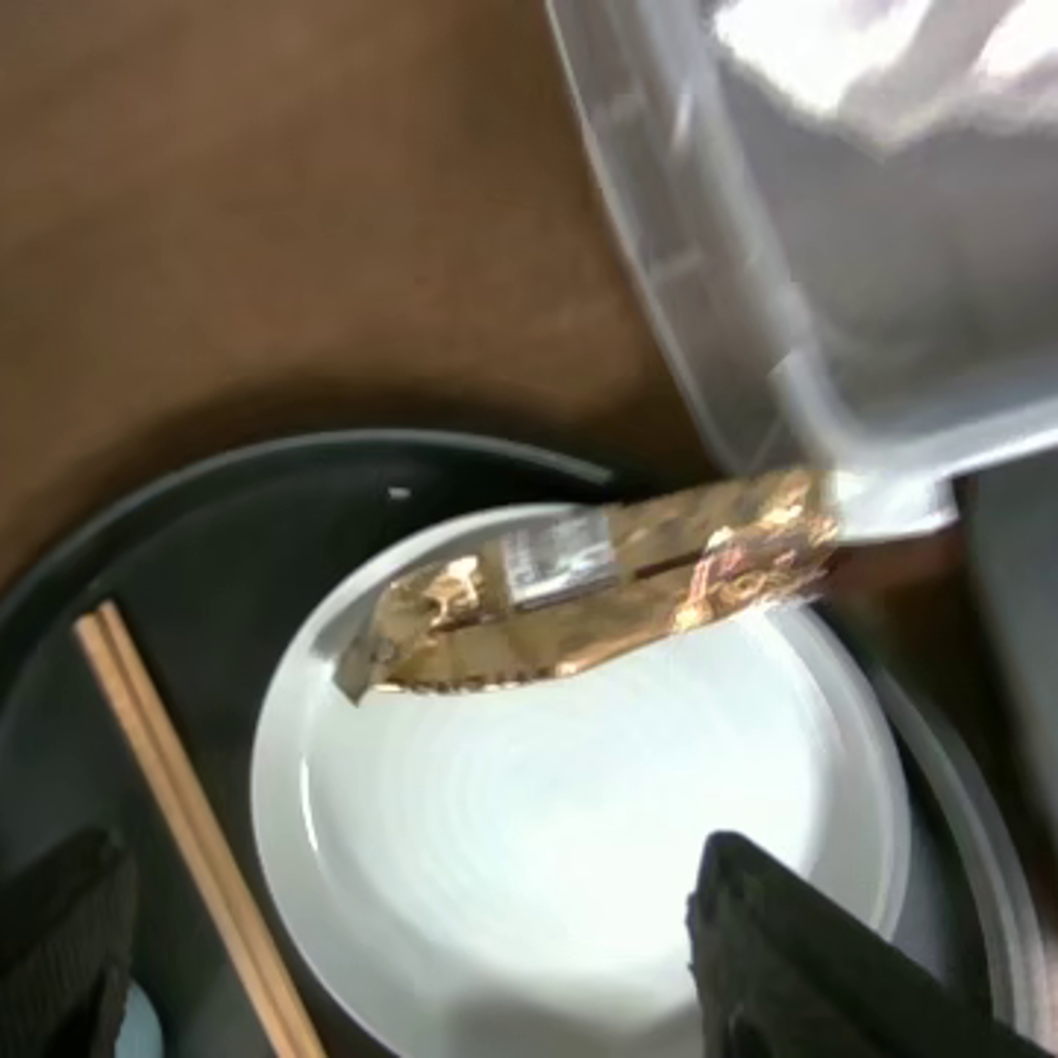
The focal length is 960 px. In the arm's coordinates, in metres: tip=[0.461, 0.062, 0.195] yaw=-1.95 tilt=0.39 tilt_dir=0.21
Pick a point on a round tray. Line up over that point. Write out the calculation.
Round tray: at (227, 545)
Spot straight below the gripper: (550, 589)
Gap right in the picture: about -0.106 m
Gap up in the picture: about 0.005 m
Picture right, in the arm's axes = (cos(yaw), sin(yaw)) = (cos(-1.95), sin(-1.95)) = (-0.370, -0.929)
Picture up, in the arm's axes = (-sin(yaw), cos(yaw)) = (0.929, -0.370)
Move = gap right * picture right + gap up * picture up = -0.106 * (-0.370, -0.929) + 0.005 * (0.929, -0.370) = (0.044, 0.097) m
Goal = tip + move = (0.461, 0.062) + (0.044, 0.097) = (0.505, 0.159) m
Length of the move = sqrt(0.044^2 + 0.097^2) = 0.107 m
Already lined up (within 0.02 m)? 0.107 >= 0.02, so no
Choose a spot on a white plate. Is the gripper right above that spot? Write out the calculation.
White plate: at (483, 824)
Spot straight below the gripper: (550, 589)
Gap right in the picture: about -0.021 m
Gap up in the picture: about -0.082 m
Picture right, in the arm's axes = (cos(yaw), sin(yaw)) = (cos(-1.95), sin(-1.95)) = (-0.370, -0.929)
Picture up, in the arm's axes = (-sin(yaw), cos(yaw)) = (0.929, -0.370)
Move = gap right * picture right + gap up * picture up = -0.021 * (-0.370, -0.929) + (-0.082) * (0.929, -0.370) = (-0.068, 0.050) m
Goal = tip + move = (0.461, 0.062) + (-0.068, 0.050) = (0.393, 0.112) m
Length of the move = sqrt((-0.068)^2 + 0.050^2) = 0.084 m
Lined up (within 0.02 m)? 0.084 >= 0.02, so no
